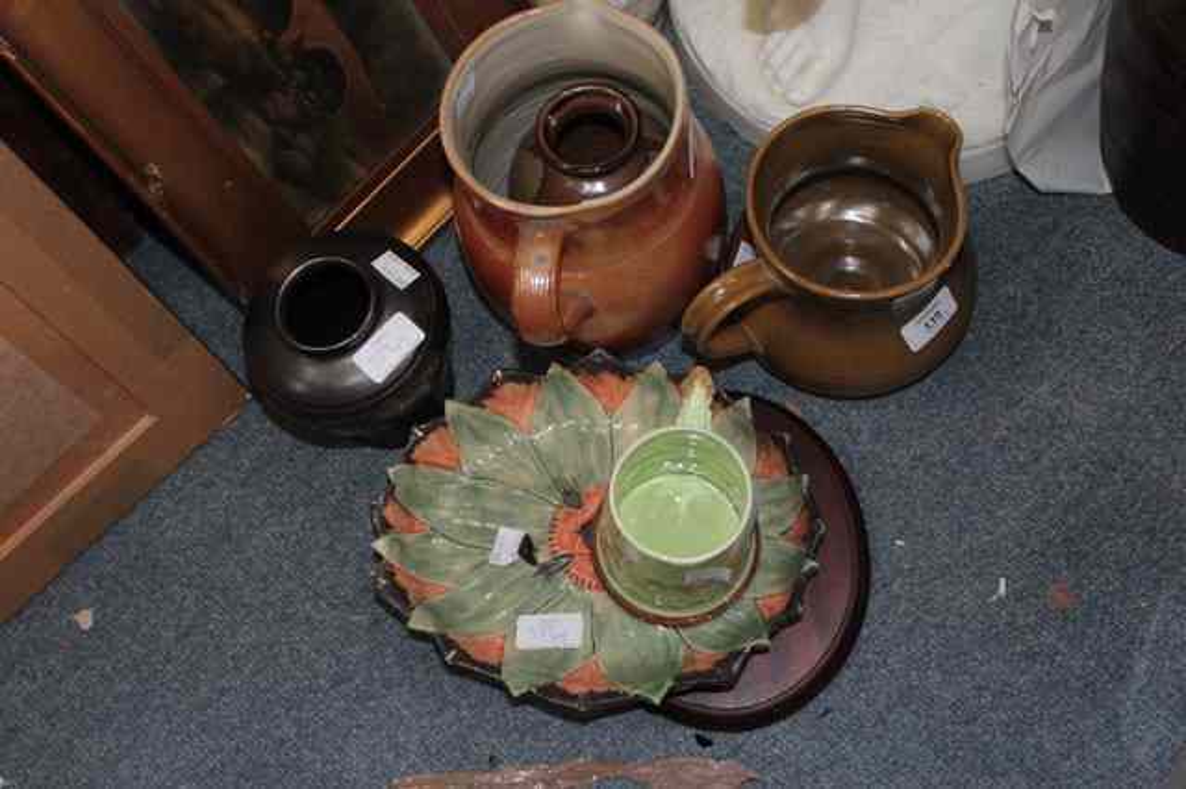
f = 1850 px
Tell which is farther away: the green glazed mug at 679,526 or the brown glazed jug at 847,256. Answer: Looks like the brown glazed jug.
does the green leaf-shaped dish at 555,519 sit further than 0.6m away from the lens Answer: Yes.
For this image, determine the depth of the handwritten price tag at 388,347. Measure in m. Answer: That's 1.218m.
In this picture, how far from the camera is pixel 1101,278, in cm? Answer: Pixel 1101,278 sits about 136.8cm away.
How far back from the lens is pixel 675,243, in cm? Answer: I'd say 119.3cm.
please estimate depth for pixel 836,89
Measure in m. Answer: That's 1.386m.
